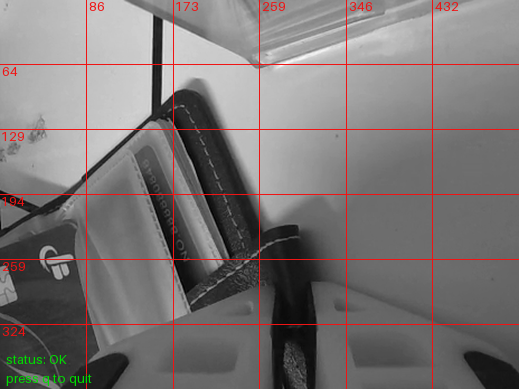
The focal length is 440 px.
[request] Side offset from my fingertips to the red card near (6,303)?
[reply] Left by 8 cm
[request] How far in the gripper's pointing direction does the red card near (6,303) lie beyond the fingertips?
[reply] 3 cm
